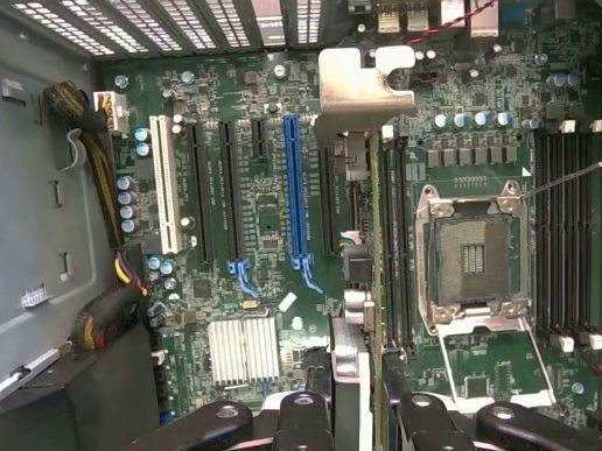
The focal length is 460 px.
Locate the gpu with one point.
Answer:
(376, 209)

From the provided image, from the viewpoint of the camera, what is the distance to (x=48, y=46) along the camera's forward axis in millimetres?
246

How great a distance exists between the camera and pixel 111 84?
296 mm

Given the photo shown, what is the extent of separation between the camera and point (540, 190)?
27.4 cm

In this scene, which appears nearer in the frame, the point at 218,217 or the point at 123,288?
the point at 123,288

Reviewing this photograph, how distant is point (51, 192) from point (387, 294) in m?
0.206

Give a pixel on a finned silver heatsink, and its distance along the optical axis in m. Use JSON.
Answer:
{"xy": [243, 351], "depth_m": 0.306}

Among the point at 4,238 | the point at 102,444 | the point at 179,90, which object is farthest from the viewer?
the point at 179,90

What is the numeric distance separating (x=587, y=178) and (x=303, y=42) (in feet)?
0.675

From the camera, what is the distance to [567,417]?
0.315 metres

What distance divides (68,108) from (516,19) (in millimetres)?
269

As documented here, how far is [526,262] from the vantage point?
0.304m

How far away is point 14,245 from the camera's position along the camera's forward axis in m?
0.209

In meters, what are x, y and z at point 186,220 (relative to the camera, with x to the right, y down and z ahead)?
(-0.073, -0.003, 0.298)

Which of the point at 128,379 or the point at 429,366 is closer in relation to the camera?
the point at 128,379

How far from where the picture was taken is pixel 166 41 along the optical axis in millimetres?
263

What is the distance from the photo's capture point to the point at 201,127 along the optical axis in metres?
0.296

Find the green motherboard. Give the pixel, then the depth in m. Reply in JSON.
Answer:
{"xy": [258, 246], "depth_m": 0.305}

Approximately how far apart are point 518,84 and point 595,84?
5.3cm

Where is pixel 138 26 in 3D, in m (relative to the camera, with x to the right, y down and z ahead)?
(-0.082, -0.101, 0.235)
